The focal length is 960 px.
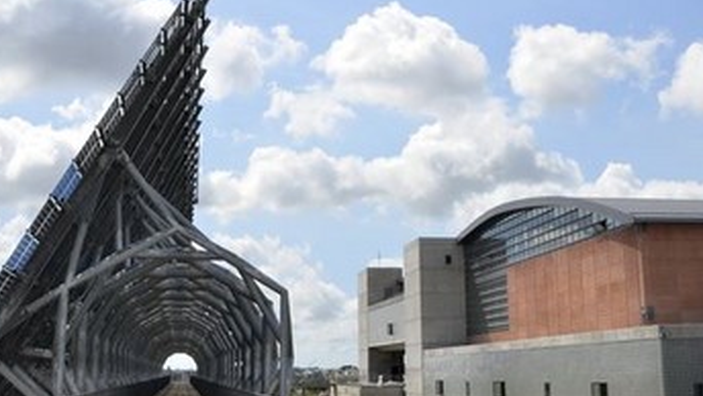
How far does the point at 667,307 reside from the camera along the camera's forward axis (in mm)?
40860

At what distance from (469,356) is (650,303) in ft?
49.8

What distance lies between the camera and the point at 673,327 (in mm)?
34303

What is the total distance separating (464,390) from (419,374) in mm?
10130

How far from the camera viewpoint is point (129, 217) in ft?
141

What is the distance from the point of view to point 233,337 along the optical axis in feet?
192

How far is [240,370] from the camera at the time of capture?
57182 millimetres

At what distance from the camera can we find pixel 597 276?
45268mm

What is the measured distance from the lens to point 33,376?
1620 inches

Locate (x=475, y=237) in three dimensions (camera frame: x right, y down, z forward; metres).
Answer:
(8.41, 2.71, 64.99)

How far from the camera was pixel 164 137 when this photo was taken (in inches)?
1719

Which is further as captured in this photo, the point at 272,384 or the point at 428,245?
the point at 428,245

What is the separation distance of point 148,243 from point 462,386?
2542cm

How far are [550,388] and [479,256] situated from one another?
72.8 feet

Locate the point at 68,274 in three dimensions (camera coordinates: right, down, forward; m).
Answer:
(-10.29, 2.79, 35.03)

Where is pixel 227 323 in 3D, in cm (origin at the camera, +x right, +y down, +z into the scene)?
(-716, 729, 5571)

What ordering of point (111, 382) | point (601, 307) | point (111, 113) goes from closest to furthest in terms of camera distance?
point (111, 113) < point (601, 307) < point (111, 382)

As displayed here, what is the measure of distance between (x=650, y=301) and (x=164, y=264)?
67.8ft

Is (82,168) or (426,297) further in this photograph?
(426,297)

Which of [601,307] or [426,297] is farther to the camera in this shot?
[426,297]

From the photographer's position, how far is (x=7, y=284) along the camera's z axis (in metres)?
31.9

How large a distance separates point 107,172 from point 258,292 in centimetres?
726

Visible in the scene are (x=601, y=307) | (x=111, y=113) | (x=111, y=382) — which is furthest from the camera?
(x=111, y=382)
